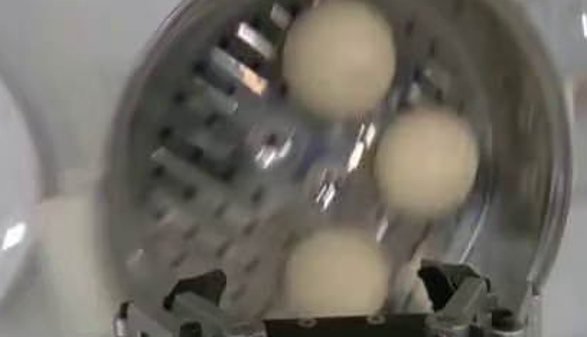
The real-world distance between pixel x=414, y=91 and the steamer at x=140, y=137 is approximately nineteen centimetres.
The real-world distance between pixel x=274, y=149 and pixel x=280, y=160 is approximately one centimetre.
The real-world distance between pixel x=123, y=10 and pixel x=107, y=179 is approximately twenty-four centimetres.
